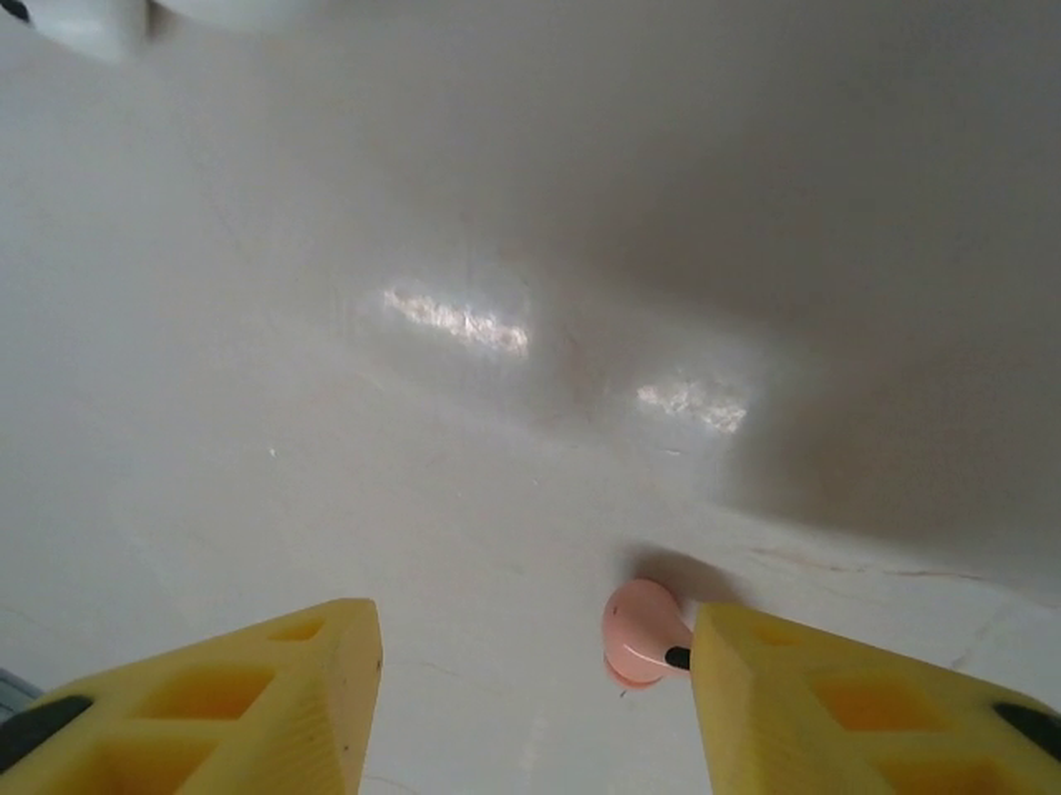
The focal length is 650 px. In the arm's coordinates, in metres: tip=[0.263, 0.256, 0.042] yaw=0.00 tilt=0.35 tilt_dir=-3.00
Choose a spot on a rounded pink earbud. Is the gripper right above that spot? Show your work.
Rounded pink earbud: at (642, 625)
Going straight down, the gripper lands at: (588, 515)
Error right in the picture ≈ 0.013 m
Error up in the picture ≈ -0.014 m
Picture right, in the arm's axes = (cos(yaw), sin(yaw)) = (cos(0.00), sin(0.00)) = (1.000, 0.000)
Picture up, in the arm's axes = (-sin(yaw), cos(yaw)) = (0.000, 1.000)
Move = error right · picture right + error up · picture up = 0.013 · (1.000, 0.000) + (-0.014) · (0.000, 1.000) = (0.013, -0.014) m
Target = tip + move = (0.263, 0.256) + (0.013, -0.014) = (0.276, 0.242) m
Distance to move = √(0.013² + (-0.014)²) = 0.019 m
Lined up (within 0.02 m)? 0.019 < 0.02, so yes
